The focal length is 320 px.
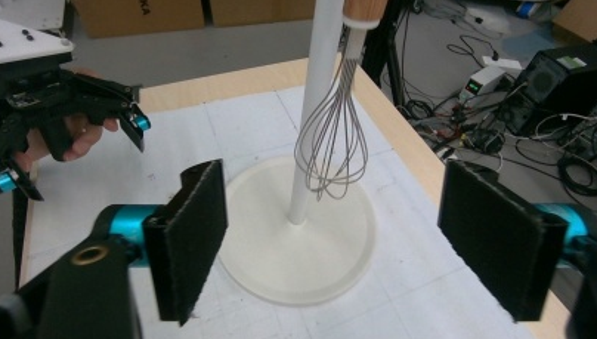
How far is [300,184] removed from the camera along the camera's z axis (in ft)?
1.113

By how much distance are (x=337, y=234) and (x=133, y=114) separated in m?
0.268

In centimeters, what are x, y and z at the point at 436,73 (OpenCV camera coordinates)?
(75.7, -52.6, 174.9)

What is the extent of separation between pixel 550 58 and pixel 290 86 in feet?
4.053

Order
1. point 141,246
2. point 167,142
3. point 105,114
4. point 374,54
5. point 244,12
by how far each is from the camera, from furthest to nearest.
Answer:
point 244,12 → point 374,54 → point 167,142 → point 105,114 → point 141,246

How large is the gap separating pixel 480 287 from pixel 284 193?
26.1 centimetres

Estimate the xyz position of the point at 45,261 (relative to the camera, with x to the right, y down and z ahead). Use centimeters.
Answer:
(-29.2, 10.6, 36.7)

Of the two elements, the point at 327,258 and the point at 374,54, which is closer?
the point at 327,258

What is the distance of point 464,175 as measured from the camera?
88mm

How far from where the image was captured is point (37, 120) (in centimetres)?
30.4

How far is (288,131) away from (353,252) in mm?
226

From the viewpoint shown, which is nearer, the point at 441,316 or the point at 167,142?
the point at 441,316

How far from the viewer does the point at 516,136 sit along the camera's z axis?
4.847ft

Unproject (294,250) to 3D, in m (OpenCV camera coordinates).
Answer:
(-0.004, 0.096, 0.381)

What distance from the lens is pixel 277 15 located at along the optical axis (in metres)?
1.910

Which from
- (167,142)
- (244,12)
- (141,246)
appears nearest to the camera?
(141,246)

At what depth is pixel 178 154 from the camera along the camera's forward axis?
0.475 m

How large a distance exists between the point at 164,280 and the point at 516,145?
1.721 m

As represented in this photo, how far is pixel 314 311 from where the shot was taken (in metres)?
0.349

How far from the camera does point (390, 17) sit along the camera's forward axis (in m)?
1.251

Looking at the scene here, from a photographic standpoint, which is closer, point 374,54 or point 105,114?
point 105,114

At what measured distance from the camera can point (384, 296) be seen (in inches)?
14.28

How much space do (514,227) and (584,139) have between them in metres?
1.773
